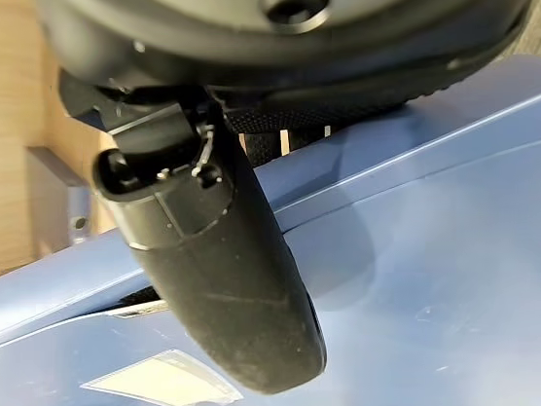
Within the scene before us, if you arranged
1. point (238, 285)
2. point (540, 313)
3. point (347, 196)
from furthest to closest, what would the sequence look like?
point (540, 313), point (347, 196), point (238, 285)

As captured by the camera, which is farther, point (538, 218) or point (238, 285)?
point (538, 218)

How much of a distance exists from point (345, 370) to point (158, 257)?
13.4cm

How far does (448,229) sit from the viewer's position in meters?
0.099

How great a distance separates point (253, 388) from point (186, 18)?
88 mm

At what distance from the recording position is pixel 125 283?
0.094 meters

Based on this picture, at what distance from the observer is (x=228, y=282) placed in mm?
62

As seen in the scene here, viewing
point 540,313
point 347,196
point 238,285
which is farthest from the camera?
point 540,313

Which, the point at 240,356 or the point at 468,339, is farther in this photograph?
the point at 468,339

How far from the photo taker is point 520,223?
0.326ft

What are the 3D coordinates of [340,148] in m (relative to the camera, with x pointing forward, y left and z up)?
(0.086, -0.020, 0.016)

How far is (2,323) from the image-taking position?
0.102 meters

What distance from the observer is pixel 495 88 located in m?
0.083

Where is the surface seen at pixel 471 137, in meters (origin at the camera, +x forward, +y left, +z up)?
(0.078, -0.053, 0.017)

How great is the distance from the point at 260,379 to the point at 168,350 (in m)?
0.081

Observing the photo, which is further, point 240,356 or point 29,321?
point 29,321

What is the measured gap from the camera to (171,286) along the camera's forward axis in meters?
0.062

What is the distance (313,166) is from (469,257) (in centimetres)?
7.1

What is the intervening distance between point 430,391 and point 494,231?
0.411ft

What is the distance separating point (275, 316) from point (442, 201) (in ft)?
0.203

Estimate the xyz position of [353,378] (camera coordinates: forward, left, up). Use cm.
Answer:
(15.7, -4.4, -9.4)

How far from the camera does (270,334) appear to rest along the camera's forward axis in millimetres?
71

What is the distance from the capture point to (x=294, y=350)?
7.6 cm
